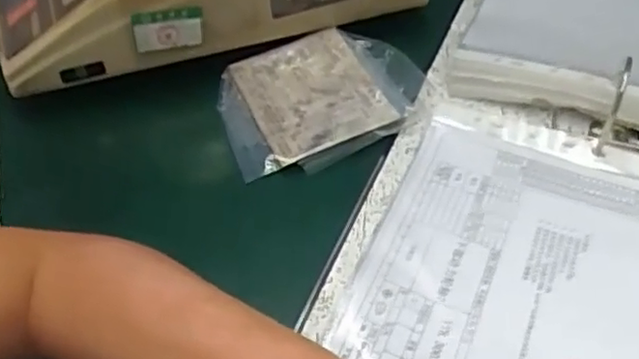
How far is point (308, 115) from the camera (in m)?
0.463
